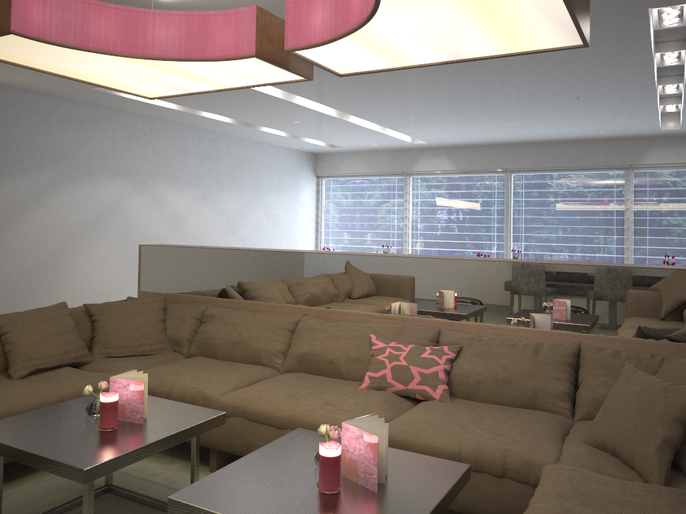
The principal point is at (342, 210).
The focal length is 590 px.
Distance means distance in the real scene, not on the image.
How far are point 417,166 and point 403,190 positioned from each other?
21.2 inches

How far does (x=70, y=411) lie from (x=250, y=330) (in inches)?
43.3

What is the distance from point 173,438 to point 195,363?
1127 mm

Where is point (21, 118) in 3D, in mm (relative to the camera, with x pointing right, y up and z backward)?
(-3296, 941, -6077)

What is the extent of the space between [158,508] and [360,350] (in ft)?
3.66

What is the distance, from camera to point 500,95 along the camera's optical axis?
593 centimetres

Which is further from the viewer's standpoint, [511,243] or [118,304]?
[511,243]

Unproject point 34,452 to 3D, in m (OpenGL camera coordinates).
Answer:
(-1.01, -0.79, -1.93)

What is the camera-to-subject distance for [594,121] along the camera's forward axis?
7.27 m

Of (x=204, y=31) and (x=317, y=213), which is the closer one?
(x=204, y=31)

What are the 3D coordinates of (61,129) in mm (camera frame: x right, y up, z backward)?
(-3079, 885, -6474)

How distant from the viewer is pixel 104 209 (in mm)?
6963

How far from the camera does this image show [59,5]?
8.07 feet

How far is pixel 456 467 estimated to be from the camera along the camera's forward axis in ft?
6.12

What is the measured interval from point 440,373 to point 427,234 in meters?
7.58

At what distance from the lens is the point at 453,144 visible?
947cm

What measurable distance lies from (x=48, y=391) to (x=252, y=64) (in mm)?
1769

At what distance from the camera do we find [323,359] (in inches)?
117

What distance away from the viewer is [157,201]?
768cm

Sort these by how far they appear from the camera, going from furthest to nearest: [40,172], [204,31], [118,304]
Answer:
[40,172]
[118,304]
[204,31]

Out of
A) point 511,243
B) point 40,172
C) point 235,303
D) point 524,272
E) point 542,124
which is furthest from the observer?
point 511,243

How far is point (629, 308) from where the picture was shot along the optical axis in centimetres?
266
